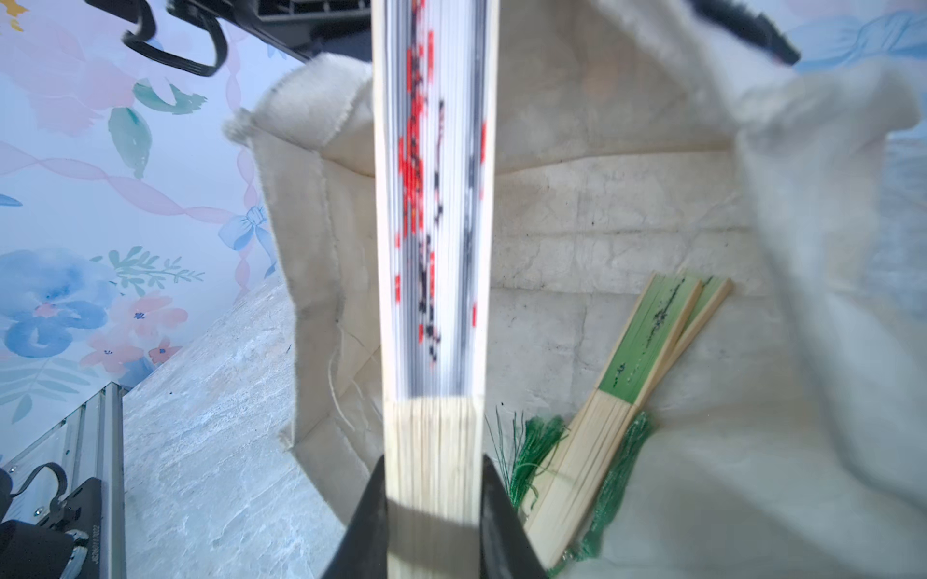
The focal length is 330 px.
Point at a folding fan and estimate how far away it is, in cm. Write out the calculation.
Pixel: (433, 225)
Edges: (378, 289), (488, 289)
Apparent size = 488 - 378 = 110 px
True size ≈ 2.4 cm
Depth = focal length * true size / apparent size = 330 * 2.4 / 110 = 7.2 cm
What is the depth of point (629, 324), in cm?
23.9
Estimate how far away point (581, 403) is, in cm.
24.2
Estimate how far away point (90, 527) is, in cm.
33.6
